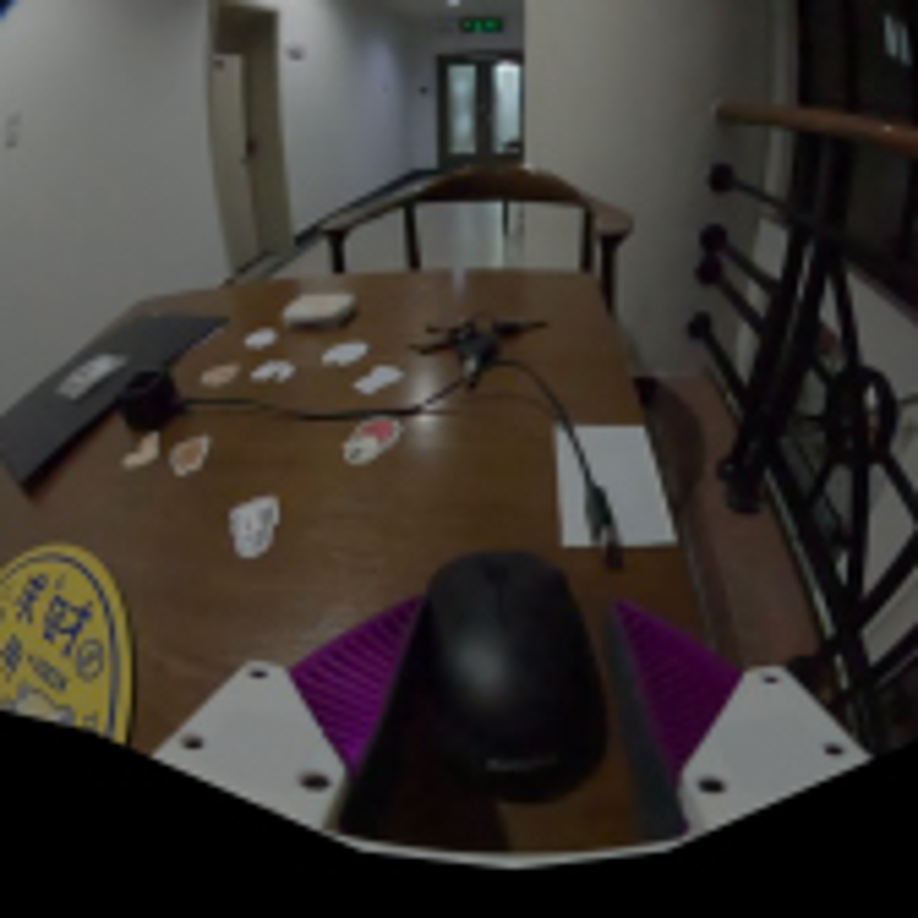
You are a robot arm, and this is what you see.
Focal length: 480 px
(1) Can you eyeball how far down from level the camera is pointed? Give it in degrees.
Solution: 40°
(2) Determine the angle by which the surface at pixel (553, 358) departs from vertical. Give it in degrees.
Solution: 90°
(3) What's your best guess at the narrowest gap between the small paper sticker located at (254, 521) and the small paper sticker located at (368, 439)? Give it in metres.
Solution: 0.05 m
